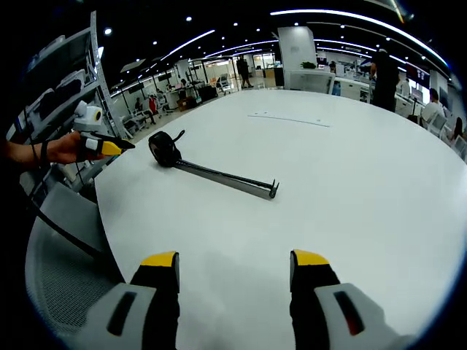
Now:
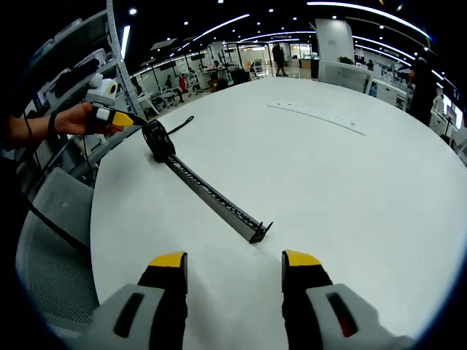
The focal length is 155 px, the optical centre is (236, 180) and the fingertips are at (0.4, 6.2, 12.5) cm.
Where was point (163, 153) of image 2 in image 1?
[171, 159]
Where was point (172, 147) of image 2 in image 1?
[178, 153]
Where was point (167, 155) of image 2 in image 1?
[175, 160]
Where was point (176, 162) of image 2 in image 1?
[186, 165]
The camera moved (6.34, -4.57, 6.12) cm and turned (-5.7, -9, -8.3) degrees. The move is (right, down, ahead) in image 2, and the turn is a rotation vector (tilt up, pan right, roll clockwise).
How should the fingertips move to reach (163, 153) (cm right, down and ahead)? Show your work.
In image 1: (171, 159)
Lens distortion: small
Corrected for the turn = (171, 159) rotated by (5.7, 9, 8.3) degrees = (202, 137)
Shift in x = 202 − 163 = 39 px
Pixels from centre = 202 − 236 = -34 px
Depth = (focal length × move right − pixels from centre × move ahead) ÷ shift = (155 × 6.34 − (-34) × 6.12) ÷ 39 = (982.7 − (-208.08)) ÷ 39 = 1190.78 ÷ 39 = 30.5 cm
Right of the camera ≈ -15.7 cm
Down from the camera ≈ -5.9 cm
Offset = (right, down, depth) − fingertips = (-15.7, -5.9, 30.5) − (0.4, 6.2, 12.5) = (-16.1, -12.1, 18.0) cm
Is that point where the fingertips would close? no
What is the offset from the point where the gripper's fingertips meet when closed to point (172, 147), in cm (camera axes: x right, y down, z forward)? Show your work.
In image 1: (178, 153)
Lens distortion: small
Corrected for the turn = (178, 153) rotated by (5.7, 9, 8.3) degrees = (209, 132)
Shift in x = 209 − 172 = 37 px
Pixels from centre = 209 − 236 = -27 px
Depth = (focal length × move right − pixels from centre × move ahead) ÷ shift = (155 × 6.34 − (-27) × 6.12) ÷ 37 = (982.7 − (-165.24)) ÷ 37 = 1147.94 ÷ 37 = 31.0 cm
Right of the camera ≈ -13.9 cm
Down from the camera ≈ -7.2 cm
Offset = (right, down, depth) − fingertips = (-13.9, -7.2, 31.0) − (0.4, 6.2, 12.5) = (-14.3, -13.4, 18.5) cm
Is that point where the fingertips would close? no
